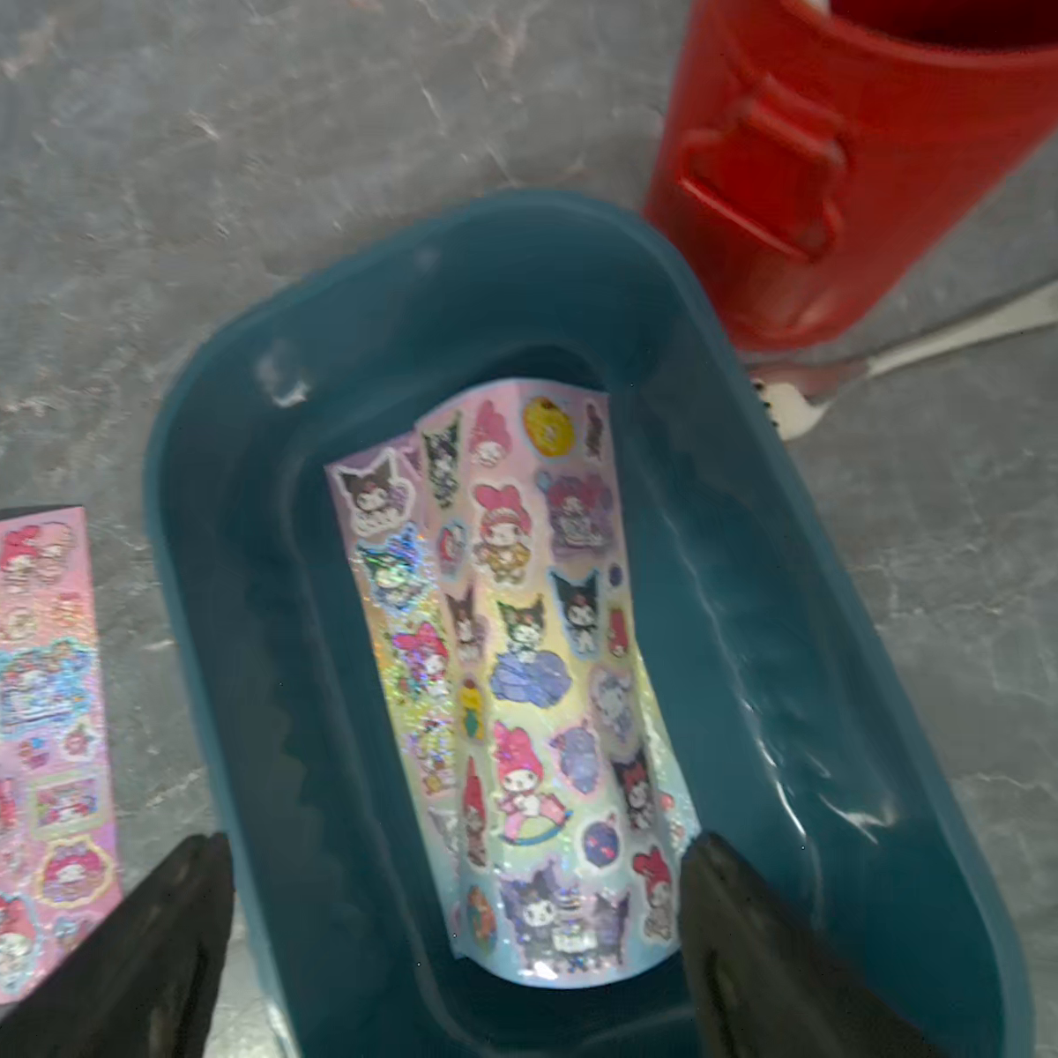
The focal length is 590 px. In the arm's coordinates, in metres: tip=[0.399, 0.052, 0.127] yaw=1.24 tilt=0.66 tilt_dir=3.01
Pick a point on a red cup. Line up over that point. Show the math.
Red cup: pixel (815, 183)
Where the gripper would land: (501, 761)
Gap right in the image ≈ 0.077 m
Gap up in the image ≈ 0.128 m
Image right, in the arm's axes = (cos(yaw), sin(yaw)) = (cos(1.24), sin(1.24)) = (0.325, 0.946)
Image up, in the arm's axes = (-sin(yaw), cos(yaw)) = (-0.946, 0.325)
Move = gap right × image right + gap up × image up = 0.077 × (0.325, 0.946) + 0.128 × (-0.946, 0.325) = (-0.096, 0.114) m
Goal = tip + move = (0.399, 0.052) + (-0.096, 0.114) = (0.303, 0.166) m
Length of the move = √((-0.096)² + 0.114²) = 0.149 m
Already lined up (within 0.02 m)? 0.149 ≥ 0.02, so no
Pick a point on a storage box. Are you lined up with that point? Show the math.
Storage box: pixel (219, 512)
Where the gripper would land: (501, 761)
Gap right in the image ≈ -0.091 m
Gap up in the image ≈ 0.071 m
Image right, in the arm's axes = (cos(yaw), sin(yaw)) = (cos(1.24), sin(1.24)) = (0.325, 0.946)
Image up, in the arm's axes = (-sin(yaw), cos(yaw)) = (-0.946, 0.325)
Move = gap right × image right + gap up × image up = -0.091 × (0.325, 0.946) + 0.071 × (-0.946, 0.325) = (-0.097, -0.063) m
Goal = tip + move = (0.399, 0.052) + (-0.097, -0.063) = (0.302, -0.011) m
Length of the move = √((-0.097)² + (-0.063)²) = 0.116 m
Lined up (within 0.02 m)? 0.116 ≥ 0.02, so no
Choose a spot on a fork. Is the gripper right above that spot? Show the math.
Fork: pixel (1007, 324)
Where the gripper would land: (501, 761)
Gap right in the image ≈ 0.173 m
Gap up in the image ≈ 0.133 m
Image right, in the arm's axes = (cos(yaw), sin(yaw)) = (cos(1.24), sin(1.24)) = (0.325, 0.946)
Image up, in the arm's axes = (-sin(yaw), cos(yaw)) = (-0.946, 0.325)
Move = gap right × image right + gap up × image up = 0.173 × (0.325, 0.946) + 0.133 × (-0.946, 0.325) = (-0.070, 0.207) m
Goal = tip + move = (0.399, 0.052) + (-0.070, 0.207) = (0.329, 0.259) m
Length of the move = √((-0.070)² + 0.207²) = 0.219 m
Lined up (within 0.02 m)? 0.219 ≥ 0.02, so no
